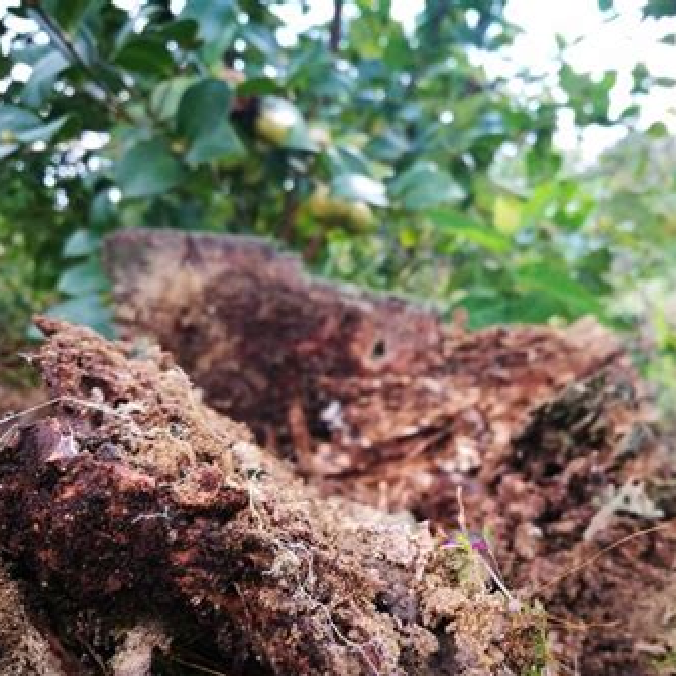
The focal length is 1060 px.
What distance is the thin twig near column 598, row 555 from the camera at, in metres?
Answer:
0.469
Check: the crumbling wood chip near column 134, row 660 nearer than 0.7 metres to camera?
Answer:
Yes
